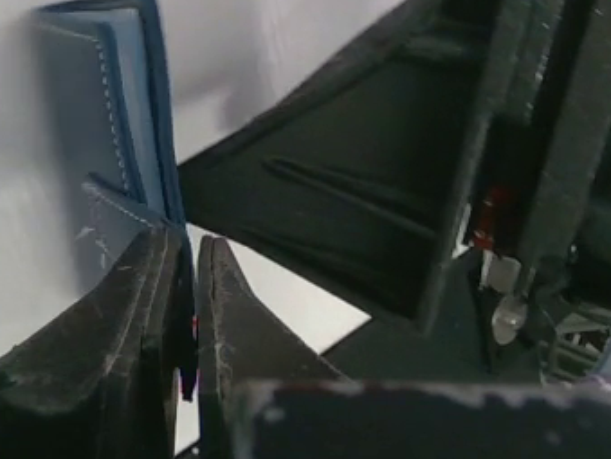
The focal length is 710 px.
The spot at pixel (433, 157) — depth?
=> roughly 160 mm
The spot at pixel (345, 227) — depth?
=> roughly 174 mm
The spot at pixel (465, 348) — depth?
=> roughly 400 mm
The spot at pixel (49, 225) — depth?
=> roughly 229 mm
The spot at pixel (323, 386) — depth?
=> roughly 35 mm
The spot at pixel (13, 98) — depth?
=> roughly 210 mm
